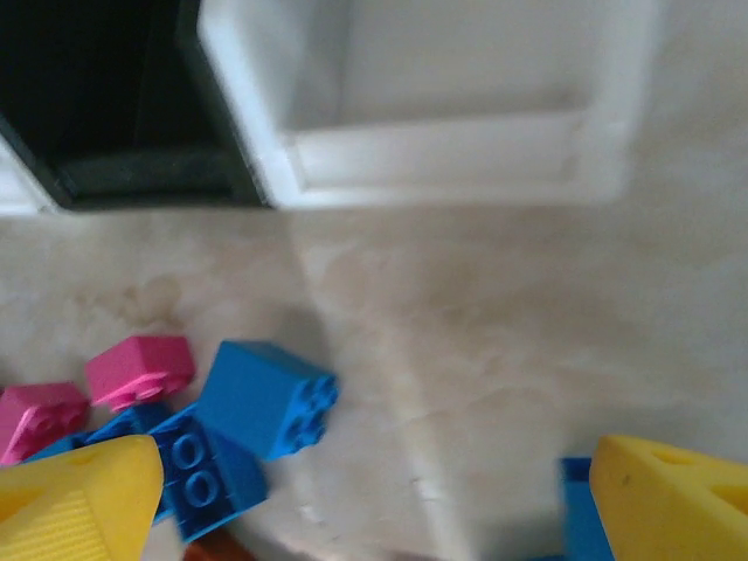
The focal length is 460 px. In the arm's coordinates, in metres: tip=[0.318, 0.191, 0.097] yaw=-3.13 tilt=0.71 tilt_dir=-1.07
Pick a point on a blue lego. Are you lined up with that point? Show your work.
Blue lego: pixel (265, 397)
Going straight down, the gripper lands at: (460, 413)
Offset right in the image ≈ -0.064 m
Offset up in the image ≈ 0.007 m
Image right, in the arm's axes = (cos(yaw), sin(yaw)) = (cos(-3.13), sin(-3.13)) = (-1.000, -0.012)
Image up, in the arm's axes = (-sin(yaw), cos(yaw)) = (0.012, -1.000)
Move = offset right * image right + offset up * image up = -0.064 * (-1.000, -0.012) + 0.007 * (0.012, -1.000) = (0.064, -0.006) m
Goal = tip + move = (0.318, 0.191) + (0.064, -0.006) = (0.382, 0.185) m
Distance to move = sqrt(0.064^2 + (-0.006)^2) = 0.064 m
Lined up (within 0.02 m)? 0.064 >= 0.02, so no
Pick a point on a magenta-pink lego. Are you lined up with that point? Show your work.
Magenta-pink lego: pixel (144, 368)
Going straight down, the gripper lands at: (460, 413)
Offset right in the image ≈ -0.124 m
Offset up in the image ≈ 0.016 m
Image right, in the arm's axes = (cos(yaw), sin(yaw)) = (cos(-3.13), sin(-3.13)) = (-1.000, -0.012)
Image up, in the arm's axes = (-sin(yaw), cos(yaw)) = (0.012, -1.000)
Move = offset right * image right + offset up * image up = -0.124 * (-1.000, -0.012) + 0.016 * (0.012, -1.000) = (0.124, -0.015) m
Goal = tip + move = (0.318, 0.191) + (0.124, -0.015) = (0.442, 0.176) m
Distance to move = sqrt(0.124^2 + (-0.015)^2) = 0.125 m
Lined up (within 0.02 m)? 0.125 >= 0.02, so no
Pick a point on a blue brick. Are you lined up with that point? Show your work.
Blue brick: pixel (588, 544)
Going straight down, the gripper lands at: (460, 413)
Offset right in the image ≈ 0.042 m
Offset up in the image ≈ -0.033 m
Image right, in the arm's axes = (cos(yaw), sin(yaw)) = (cos(-3.13), sin(-3.13)) = (-1.000, -0.012)
Image up, in the arm's axes = (-sin(yaw), cos(yaw)) = (0.012, -1.000)
Move = offset right * image right + offset up * image up = 0.042 * (-1.000, -0.012) + (-0.033) * (0.012, -1.000) = (-0.042, 0.032) m
Goal = tip + move = (0.318, 0.191) + (-0.042, 0.032) = (0.276, 0.223) m
Distance to move = sqrt((-0.042)^2 + 0.032^2) = 0.053 m
Lined up (within 0.02 m)? 0.053 >= 0.02, so no
